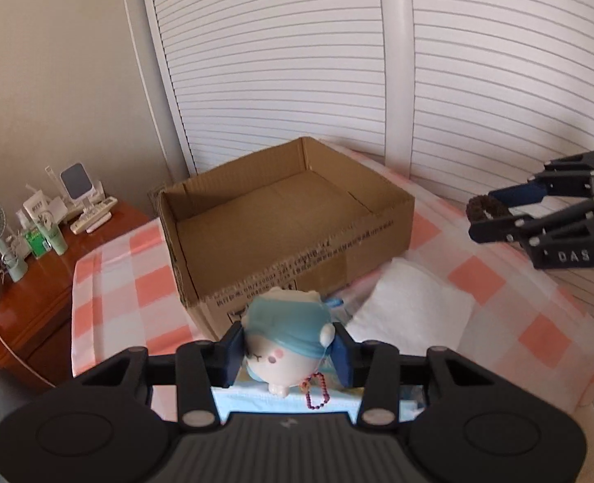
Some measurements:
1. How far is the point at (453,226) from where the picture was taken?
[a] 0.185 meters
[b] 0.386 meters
[b]
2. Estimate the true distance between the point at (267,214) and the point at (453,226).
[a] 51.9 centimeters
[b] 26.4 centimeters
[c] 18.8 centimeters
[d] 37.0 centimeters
[b]
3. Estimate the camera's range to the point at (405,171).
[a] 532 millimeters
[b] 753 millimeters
[a]
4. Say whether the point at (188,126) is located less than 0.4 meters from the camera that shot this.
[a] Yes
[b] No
[b]
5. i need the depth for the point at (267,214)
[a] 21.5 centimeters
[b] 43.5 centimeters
[b]
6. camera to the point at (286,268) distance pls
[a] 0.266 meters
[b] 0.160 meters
[a]
